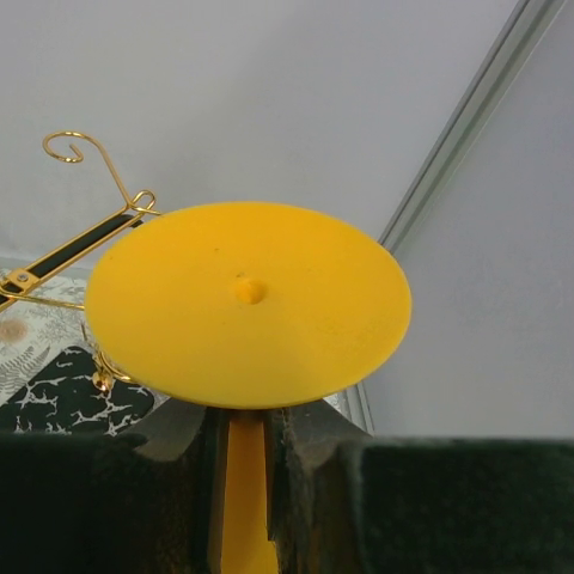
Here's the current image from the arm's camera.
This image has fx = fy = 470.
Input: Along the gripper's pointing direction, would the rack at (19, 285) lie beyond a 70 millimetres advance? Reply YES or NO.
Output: YES
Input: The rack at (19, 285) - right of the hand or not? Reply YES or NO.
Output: NO
